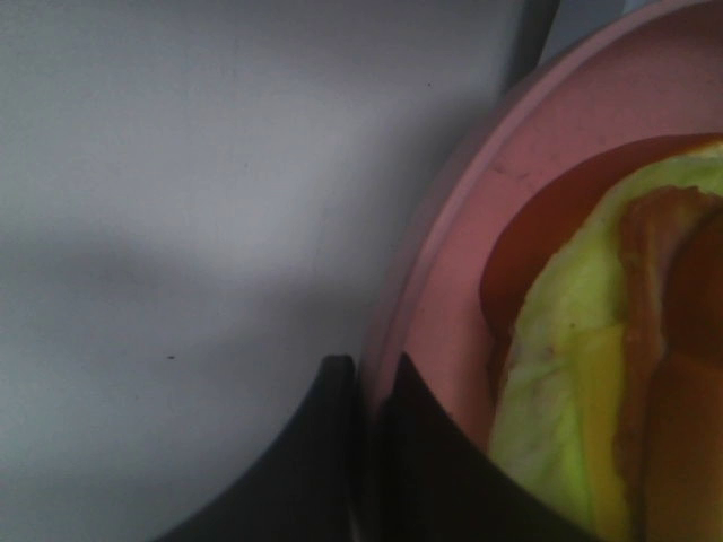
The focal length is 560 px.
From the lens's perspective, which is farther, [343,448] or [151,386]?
[151,386]

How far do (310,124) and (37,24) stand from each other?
78 mm

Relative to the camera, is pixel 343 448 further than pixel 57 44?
No

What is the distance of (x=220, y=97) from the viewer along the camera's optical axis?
0.551 ft

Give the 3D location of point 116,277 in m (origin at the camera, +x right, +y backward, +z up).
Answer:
(-0.070, -0.163, -0.008)

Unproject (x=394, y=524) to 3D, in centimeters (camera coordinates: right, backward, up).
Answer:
(0.5, -8.4, -4.1)

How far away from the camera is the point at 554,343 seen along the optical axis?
4.65 inches

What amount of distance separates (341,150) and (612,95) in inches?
3.45

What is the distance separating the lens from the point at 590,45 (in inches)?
4.12

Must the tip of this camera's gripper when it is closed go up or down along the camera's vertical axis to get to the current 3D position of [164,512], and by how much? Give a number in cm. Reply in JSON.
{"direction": "down", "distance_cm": 5.3}

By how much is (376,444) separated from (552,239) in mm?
57

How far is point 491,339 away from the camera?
0.440ft

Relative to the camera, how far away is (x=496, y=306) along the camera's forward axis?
126mm

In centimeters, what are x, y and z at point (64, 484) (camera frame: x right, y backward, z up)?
(-8.6, -16.6, -6.9)

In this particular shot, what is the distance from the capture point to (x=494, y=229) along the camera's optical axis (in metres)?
0.129

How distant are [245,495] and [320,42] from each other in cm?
14.6

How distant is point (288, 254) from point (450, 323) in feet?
0.246

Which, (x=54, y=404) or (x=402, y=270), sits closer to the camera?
(x=402, y=270)

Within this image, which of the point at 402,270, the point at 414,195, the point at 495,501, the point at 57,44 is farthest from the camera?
the point at 414,195

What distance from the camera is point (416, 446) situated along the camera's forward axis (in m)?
0.081

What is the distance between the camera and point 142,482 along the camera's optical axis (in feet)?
0.582

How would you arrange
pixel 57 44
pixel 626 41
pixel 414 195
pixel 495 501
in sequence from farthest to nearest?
pixel 414 195
pixel 57 44
pixel 626 41
pixel 495 501

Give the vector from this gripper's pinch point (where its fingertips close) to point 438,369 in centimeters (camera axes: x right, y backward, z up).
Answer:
(1.8, -0.9, 0.4)

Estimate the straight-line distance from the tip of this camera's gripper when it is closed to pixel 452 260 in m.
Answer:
0.036

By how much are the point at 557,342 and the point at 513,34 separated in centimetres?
14.2

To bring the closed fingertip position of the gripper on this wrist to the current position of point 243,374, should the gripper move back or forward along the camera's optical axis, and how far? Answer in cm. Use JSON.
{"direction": "forward", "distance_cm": 6.7}

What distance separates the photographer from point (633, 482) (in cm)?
11.6
